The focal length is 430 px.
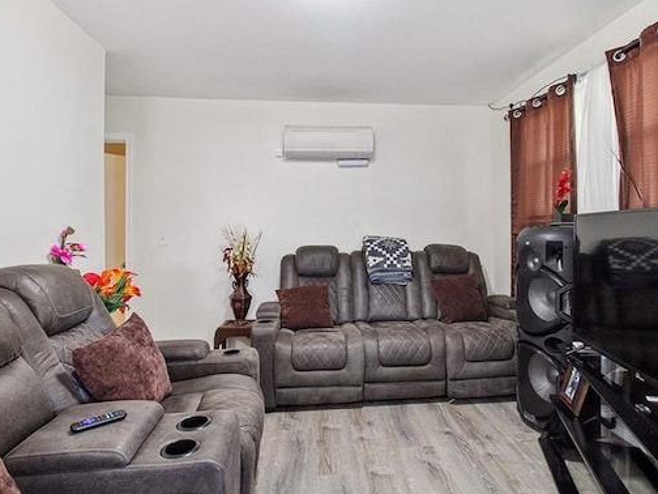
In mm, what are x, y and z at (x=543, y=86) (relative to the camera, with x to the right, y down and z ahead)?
(1700, -1263, 3312)

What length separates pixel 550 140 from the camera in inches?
122

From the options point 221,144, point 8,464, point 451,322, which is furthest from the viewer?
point 221,144

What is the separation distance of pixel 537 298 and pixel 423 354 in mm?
969

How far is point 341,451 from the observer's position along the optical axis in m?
2.49

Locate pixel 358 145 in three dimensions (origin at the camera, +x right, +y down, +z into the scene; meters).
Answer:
(0.28, -0.95, 4.06)

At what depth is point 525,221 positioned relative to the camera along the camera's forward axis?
3499 mm

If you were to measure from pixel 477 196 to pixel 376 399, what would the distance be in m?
2.33

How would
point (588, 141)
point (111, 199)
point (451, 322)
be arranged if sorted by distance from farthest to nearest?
point (111, 199)
point (451, 322)
point (588, 141)

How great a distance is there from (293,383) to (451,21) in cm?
258

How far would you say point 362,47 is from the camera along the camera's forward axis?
2945 millimetres

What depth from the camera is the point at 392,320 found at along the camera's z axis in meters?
3.79

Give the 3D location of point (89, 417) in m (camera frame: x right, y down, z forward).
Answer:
(-0.76, 0.55, 1.45)

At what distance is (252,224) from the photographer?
4.22m

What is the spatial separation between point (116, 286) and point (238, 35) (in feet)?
5.56

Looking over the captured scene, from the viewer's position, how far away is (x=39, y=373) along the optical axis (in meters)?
1.71

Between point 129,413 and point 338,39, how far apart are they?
7.96ft

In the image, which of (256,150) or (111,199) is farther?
(111,199)

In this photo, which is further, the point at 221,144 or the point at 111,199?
the point at 111,199

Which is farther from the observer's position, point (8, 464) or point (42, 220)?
point (42, 220)

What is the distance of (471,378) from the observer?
3.13m

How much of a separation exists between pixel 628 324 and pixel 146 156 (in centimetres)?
399

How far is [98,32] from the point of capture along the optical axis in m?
2.84
